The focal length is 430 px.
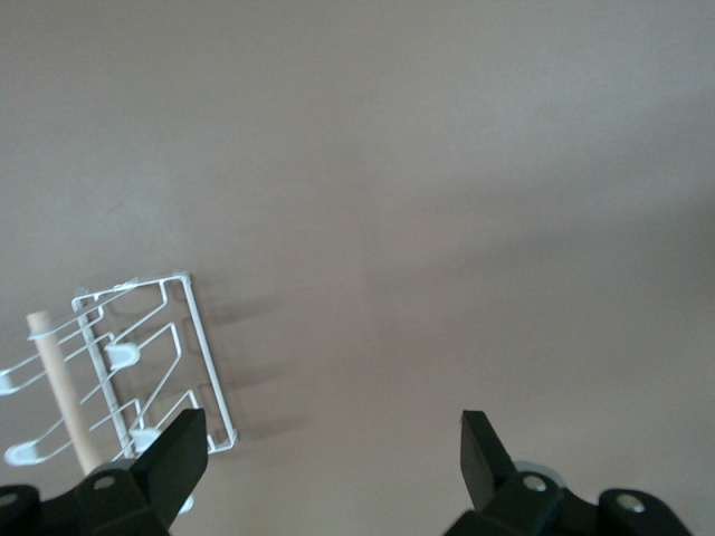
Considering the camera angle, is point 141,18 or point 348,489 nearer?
point 141,18

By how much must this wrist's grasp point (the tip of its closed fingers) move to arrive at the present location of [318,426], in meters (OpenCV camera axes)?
(-0.045, 0.138, 0.401)

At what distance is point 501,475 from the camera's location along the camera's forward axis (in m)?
0.12

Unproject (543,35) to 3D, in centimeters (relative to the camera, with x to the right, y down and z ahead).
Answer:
(21.3, -27.8, 50.1)

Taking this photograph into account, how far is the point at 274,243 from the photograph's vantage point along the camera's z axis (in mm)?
517

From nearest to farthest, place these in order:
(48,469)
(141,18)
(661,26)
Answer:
1. (141,18)
2. (661,26)
3. (48,469)

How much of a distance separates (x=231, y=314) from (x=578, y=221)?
449mm

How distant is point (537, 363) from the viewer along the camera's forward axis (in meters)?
0.58

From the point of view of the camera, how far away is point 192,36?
0.47m

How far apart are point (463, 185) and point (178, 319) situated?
381mm

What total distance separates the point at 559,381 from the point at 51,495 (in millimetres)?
681

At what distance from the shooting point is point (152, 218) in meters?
0.50

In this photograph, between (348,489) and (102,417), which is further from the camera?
(348,489)

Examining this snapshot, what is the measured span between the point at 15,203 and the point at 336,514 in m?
0.56

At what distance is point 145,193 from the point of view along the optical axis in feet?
1.62

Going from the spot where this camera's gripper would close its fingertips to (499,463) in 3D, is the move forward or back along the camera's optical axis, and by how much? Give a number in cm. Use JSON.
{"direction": "back", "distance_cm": 4.8}

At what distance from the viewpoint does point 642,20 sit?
50.8 cm

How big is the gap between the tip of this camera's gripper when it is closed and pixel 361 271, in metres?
0.38

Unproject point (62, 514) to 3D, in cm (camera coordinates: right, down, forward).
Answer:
(-7.0, 5.6, 10.0)

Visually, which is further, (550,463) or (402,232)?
(550,463)

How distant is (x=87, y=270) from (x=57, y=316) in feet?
0.23

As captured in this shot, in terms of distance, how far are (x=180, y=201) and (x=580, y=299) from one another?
51.5 cm

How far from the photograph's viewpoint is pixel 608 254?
55.8cm

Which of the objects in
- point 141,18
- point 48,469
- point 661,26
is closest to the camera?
point 141,18

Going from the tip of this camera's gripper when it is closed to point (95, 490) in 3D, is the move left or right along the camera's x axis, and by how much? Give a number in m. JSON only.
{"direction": "left", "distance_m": 0.053}

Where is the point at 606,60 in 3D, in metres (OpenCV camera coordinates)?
(0.293, -0.254, 0.513)

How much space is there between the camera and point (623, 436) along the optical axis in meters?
0.61
